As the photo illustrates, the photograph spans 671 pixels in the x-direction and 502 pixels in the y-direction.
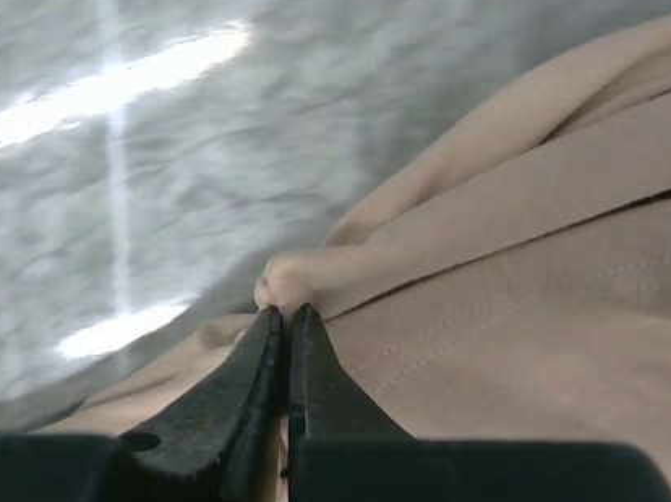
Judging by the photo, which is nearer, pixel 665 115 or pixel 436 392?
pixel 665 115

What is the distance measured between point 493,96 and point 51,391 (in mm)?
173

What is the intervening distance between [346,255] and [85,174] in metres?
0.09

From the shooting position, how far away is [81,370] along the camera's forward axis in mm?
213

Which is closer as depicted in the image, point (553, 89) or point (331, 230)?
point (553, 89)

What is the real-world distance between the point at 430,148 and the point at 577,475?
0.14m

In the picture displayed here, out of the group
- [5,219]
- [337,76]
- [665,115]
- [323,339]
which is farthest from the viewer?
[5,219]

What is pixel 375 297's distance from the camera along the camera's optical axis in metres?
0.18

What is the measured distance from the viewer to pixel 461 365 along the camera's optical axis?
18.1 centimetres

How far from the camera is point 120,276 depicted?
20.0 centimetres

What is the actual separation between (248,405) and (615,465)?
62 mm

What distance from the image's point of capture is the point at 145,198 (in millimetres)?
191

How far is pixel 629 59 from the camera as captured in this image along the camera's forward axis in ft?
0.49

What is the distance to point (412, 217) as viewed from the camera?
0.17 meters

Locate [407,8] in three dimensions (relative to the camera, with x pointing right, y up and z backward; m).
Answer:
(0.019, 0.064, -0.167)

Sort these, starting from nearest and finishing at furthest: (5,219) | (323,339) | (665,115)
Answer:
(323,339), (665,115), (5,219)

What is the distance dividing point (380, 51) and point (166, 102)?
6.3 cm

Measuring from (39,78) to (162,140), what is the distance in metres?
0.04

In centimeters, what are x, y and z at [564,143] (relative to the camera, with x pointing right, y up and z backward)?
(5.6, 2.7, -15.8)

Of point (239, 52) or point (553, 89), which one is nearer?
point (553, 89)

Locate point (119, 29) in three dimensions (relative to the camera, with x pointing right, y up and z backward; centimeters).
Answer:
(-6.1, 6.2, -17.7)

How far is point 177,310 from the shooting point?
0.20 meters

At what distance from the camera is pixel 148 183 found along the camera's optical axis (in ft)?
0.62
